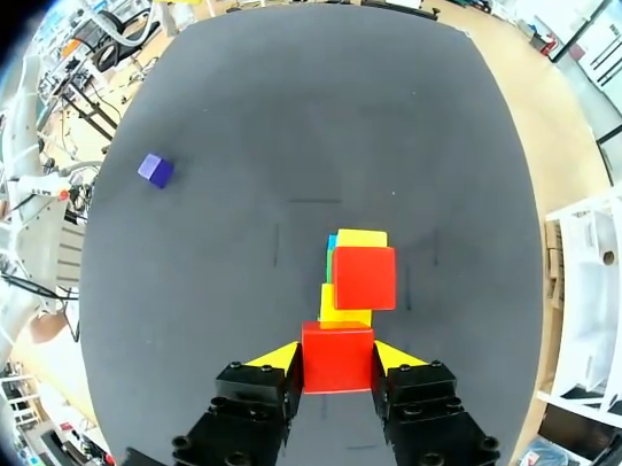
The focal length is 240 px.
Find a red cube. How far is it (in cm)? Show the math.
Pixel: (364, 271)
Edges: (333, 278), (395, 278)
Size in the image = 395 - 333 = 62 px
Real size: about 3.0 cm
Depth = focal length * real size / size in the image = 240 * 3.0 / 62 = 11.6 cm
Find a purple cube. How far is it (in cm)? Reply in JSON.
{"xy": [155, 168], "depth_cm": 19.9}
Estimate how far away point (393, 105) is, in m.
0.264
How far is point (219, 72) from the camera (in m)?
0.253
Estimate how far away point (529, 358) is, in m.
0.236
